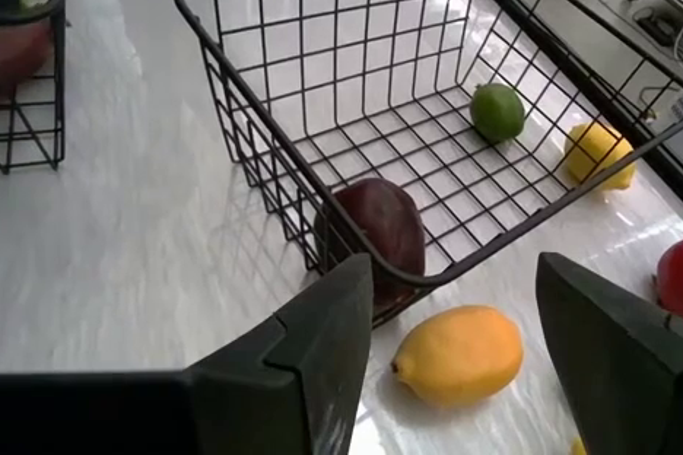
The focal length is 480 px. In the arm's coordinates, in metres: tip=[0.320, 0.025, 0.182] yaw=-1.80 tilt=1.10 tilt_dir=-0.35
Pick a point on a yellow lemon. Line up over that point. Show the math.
Yellow lemon: pixel (456, 355)
Spot straight below the gripper: below the picture
Gap right in the picture: about 0.049 m
Gap up in the picture: about 0.049 m
Picture right, in the arm's axes = (cos(yaw), sin(yaw)) = (cos(-1.80), sin(-1.80)) = (-0.227, -0.974)
Picture up, in the arm's axes = (-sin(yaw), cos(yaw)) = (0.974, -0.227)
Move = gap right * picture right + gap up * picture up = 0.049 * (-0.227, -0.974) + 0.049 * (0.974, -0.227) = (0.037, -0.059) m
Target = tip + move = (0.320, 0.025) + (0.037, -0.059) = (0.357, -0.034) m
Length of the move = sqrt(0.037^2 + (-0.059)^2) = 0.070 m
Lined up before the move (within 0.02 m)? 0.070 >= 0.02, so no
